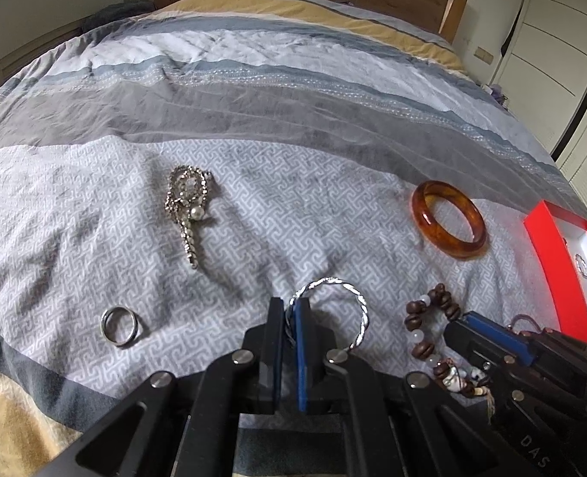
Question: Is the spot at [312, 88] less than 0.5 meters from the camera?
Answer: yes

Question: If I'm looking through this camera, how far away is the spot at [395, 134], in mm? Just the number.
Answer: 259

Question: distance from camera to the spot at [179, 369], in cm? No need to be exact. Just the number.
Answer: 10

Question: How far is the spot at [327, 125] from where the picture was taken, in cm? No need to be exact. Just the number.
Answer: 23

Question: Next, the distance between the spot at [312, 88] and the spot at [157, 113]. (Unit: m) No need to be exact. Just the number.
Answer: 0.20

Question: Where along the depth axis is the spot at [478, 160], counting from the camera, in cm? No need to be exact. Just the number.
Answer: 28

